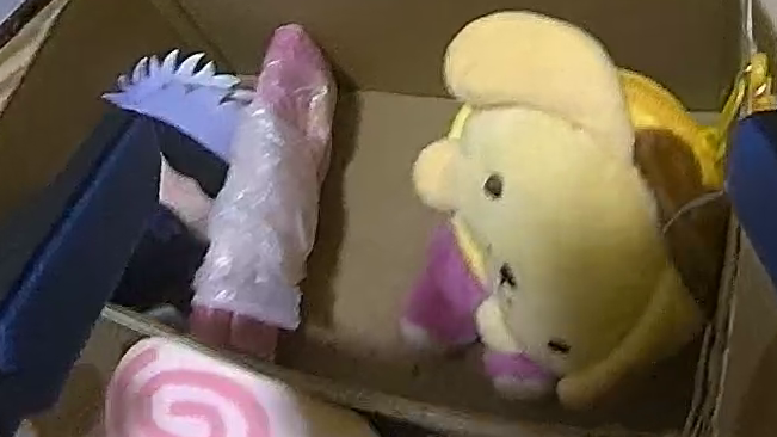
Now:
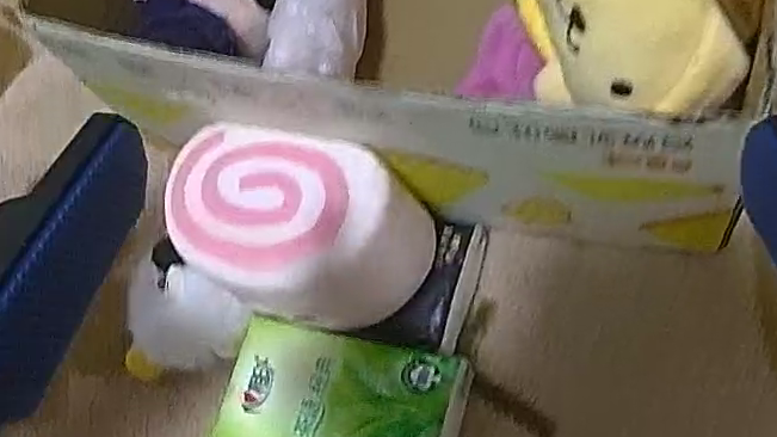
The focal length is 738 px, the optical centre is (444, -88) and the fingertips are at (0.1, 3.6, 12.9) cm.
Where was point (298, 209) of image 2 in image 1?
out of view
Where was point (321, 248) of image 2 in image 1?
out of view
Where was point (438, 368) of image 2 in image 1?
out of view
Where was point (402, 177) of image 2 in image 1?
[339, 404]
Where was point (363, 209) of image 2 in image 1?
out of view
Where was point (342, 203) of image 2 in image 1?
out of view
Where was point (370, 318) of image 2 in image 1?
out of view
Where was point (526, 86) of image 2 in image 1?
[471, 313]
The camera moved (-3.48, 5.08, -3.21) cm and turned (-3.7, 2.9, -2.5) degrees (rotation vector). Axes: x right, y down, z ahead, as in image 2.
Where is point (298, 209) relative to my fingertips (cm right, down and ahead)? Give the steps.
Same point in image 1: out of view, so can't triangulate
Estimated depth ~ 19.9 cm
Right of the camera ~ -4.2 cm
Down from the camera ~ 8.6 cm
From the fingertips = (right, down, depth) - fingertips = (-4.2, 8.6, 19.9) - (0.1, 3.6, 12.9) = (-4.3, 5.0, 7.0) cm
Would closing now pinch that exact spot? no
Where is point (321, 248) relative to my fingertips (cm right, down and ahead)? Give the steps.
Same point in image 1: out of view, so can't triangulate
Estimated depth ~ 18.9 cm
Right of the camera ~ -3.4 cm
Down from the camera ~ 9.4 cm
From the fingertips = (right, down, depth) - fingertips = (-3.4, 9.4, 18.9) - (0.1, 3.6, 12.9) = (-3.5, 5.8, 6.0) cm
Would closing now pinch that exact spot? no
